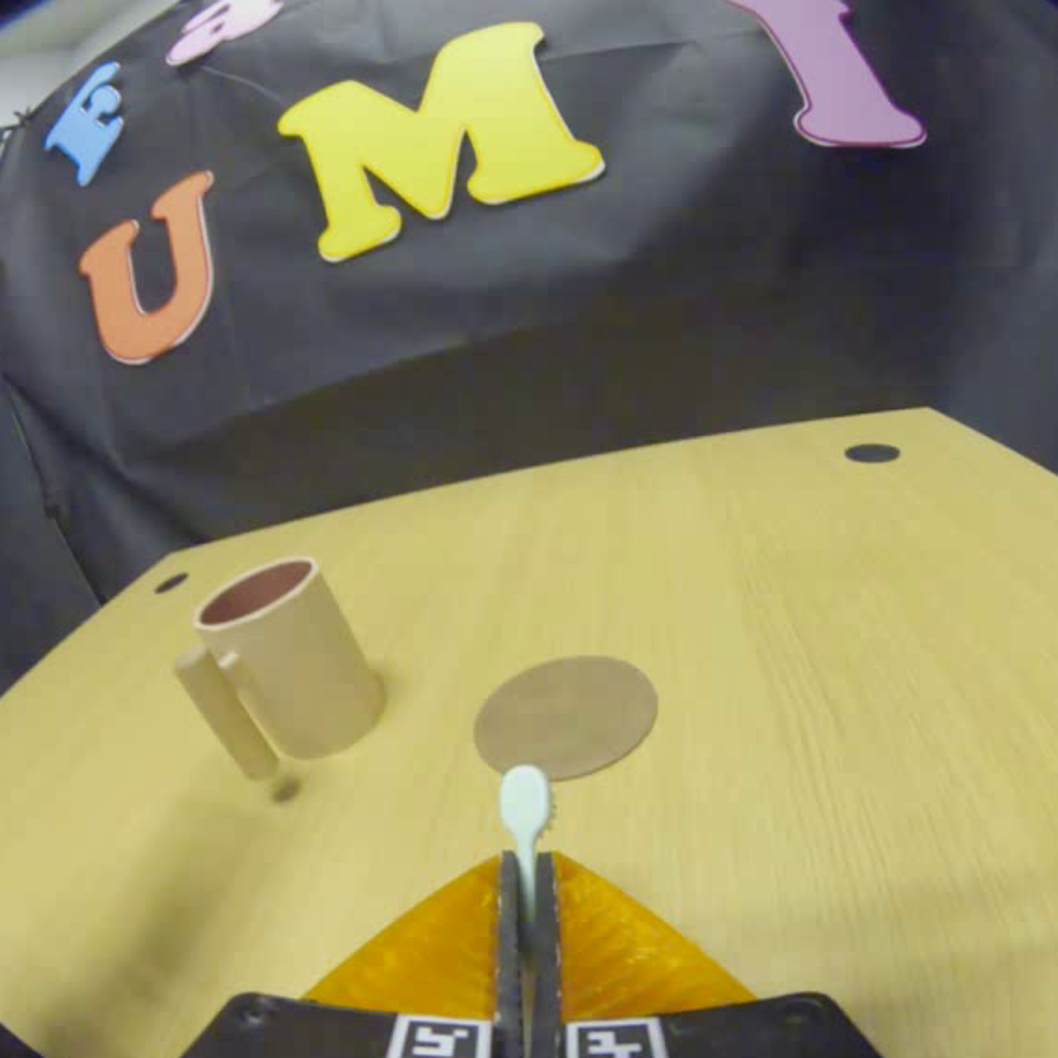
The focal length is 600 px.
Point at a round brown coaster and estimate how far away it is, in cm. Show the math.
Position in the image: (563, 716)
Edges: (478, 747), (655, 689)
Size in pixels = sqrt((655 - 478)^2 + (747 - 689)^2) = 186 px
Physical size: about 9.2 cm
Distance = focal length * physical size / size in pixels = 600 * 9.2 / 186 = 29.7 cm
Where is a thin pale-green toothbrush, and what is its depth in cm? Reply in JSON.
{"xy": [524, 813], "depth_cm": 14.1}
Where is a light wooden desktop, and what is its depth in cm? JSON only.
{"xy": [924, 691], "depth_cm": 22.8}
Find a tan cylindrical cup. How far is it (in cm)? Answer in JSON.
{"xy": [287, 652], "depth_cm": 25.9}
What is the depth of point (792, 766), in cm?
21.9
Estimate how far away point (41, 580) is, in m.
0.816
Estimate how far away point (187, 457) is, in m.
0.728
